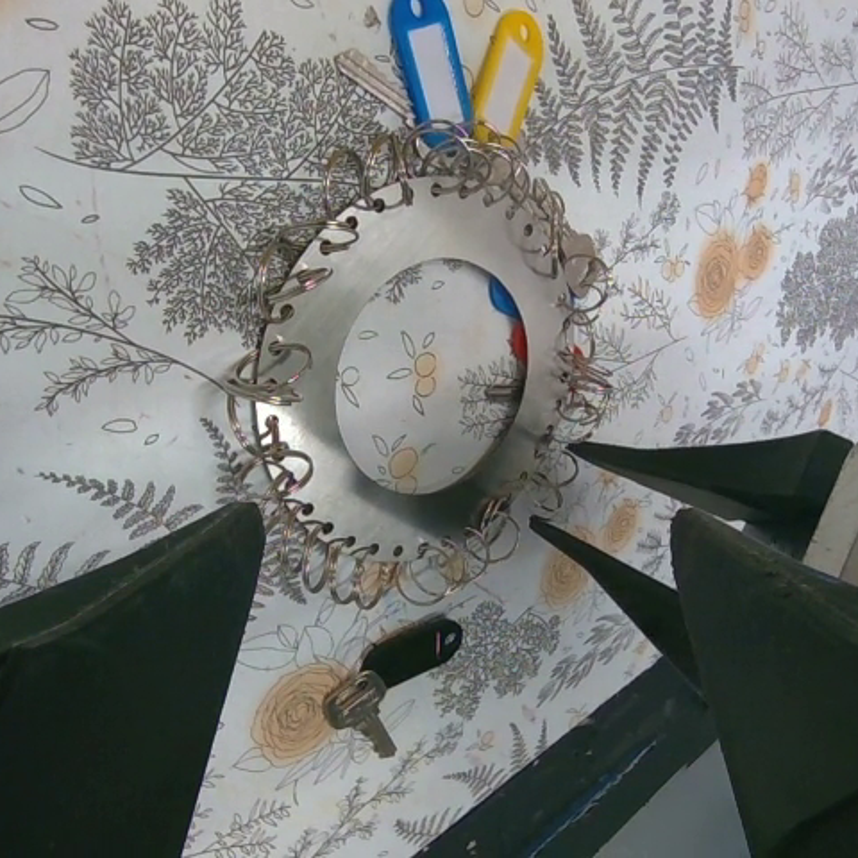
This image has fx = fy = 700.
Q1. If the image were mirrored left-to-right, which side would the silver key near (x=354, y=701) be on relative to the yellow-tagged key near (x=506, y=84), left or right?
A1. Right.

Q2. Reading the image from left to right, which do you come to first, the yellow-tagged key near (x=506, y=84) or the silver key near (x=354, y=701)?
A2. The silver key.

